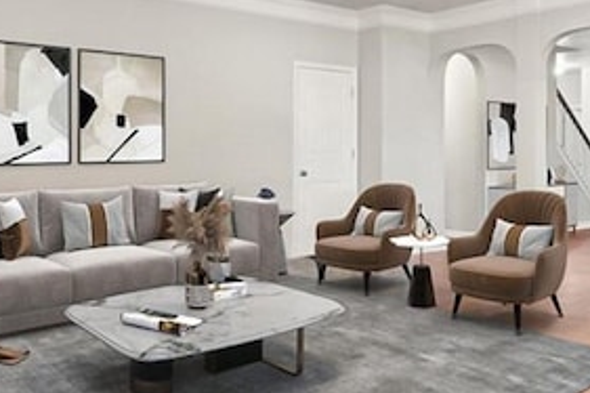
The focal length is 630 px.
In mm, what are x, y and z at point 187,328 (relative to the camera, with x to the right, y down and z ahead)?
(-513, 641, 3150)

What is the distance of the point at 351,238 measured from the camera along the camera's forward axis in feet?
18.8

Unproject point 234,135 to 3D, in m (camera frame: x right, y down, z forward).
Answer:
(-0.61, -0.64, 6.56)

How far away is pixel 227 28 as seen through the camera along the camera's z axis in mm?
6453

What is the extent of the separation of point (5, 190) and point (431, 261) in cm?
421

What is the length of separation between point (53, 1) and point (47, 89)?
29.9 inches

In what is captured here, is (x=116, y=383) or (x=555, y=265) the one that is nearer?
(x=116, y=383)

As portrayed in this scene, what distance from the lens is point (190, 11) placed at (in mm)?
6196

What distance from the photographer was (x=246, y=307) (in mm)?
3532

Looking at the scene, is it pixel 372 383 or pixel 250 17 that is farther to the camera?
pixel 250 17

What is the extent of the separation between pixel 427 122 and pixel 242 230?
10.2 ft

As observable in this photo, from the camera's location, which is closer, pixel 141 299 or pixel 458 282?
pixel 141 299

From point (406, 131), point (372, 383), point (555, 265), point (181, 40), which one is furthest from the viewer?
point (406, 131)

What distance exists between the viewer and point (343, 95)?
24.4 ft

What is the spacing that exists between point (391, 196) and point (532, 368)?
2600 millimetres

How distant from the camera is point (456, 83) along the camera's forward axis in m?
8.72

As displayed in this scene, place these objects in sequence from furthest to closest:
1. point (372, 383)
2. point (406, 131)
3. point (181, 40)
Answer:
point (406, 131), point (181, 40), point (372, 383)

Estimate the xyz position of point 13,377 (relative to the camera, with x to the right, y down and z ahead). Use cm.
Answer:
(-152, 97, 358)

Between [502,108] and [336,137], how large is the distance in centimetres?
311

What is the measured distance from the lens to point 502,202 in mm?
4878

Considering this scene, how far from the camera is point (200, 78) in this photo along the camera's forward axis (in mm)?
6297

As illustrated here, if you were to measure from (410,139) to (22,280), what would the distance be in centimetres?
476

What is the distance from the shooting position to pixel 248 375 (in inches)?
138
